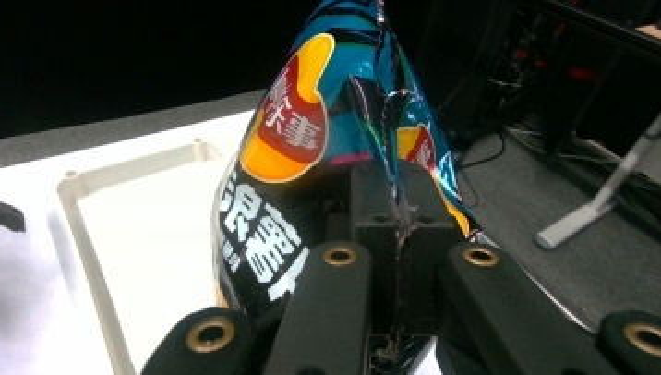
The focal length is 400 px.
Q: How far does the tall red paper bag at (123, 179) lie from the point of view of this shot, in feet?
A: No tall red paper bag in view, so I can't say.
